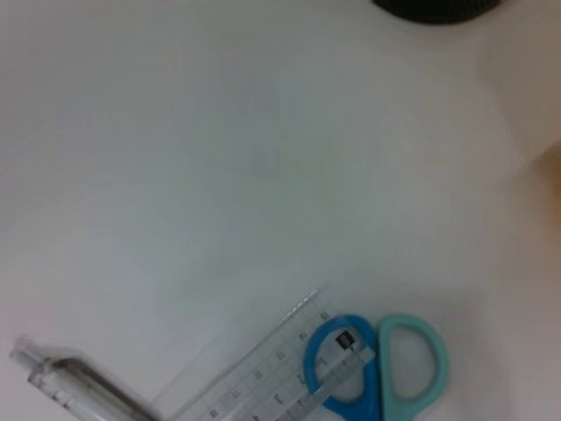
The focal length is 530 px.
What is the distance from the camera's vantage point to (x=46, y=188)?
0.212 metres

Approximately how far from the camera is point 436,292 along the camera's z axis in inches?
8.05

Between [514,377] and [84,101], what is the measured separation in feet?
0.655

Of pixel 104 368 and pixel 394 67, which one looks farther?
pixel 394 67

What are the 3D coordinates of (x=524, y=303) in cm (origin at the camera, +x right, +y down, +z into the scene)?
(9.1, 3.5, 20.4)

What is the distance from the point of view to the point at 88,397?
18.9cm

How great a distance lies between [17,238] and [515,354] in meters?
0.195

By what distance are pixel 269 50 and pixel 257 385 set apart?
5.30 inches

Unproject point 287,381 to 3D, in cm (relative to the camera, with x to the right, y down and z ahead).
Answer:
(0.0, 5.9, 18.6)

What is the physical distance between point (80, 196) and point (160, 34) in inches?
3.00

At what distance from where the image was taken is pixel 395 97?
221 mm

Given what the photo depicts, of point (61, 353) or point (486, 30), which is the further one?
point (486, 30)

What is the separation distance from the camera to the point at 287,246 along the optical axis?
0.682ft

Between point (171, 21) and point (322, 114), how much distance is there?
7.6 cm

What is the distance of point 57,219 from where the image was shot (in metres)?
0.209

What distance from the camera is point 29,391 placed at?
196 mm

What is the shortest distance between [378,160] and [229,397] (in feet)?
0.351

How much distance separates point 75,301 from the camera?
0.203 meters

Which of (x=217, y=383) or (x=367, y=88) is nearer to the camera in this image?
(x=217, y=383)

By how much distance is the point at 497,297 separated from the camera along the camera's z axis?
20.4cm

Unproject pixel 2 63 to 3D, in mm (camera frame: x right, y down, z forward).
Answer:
(-118, -62, 223)
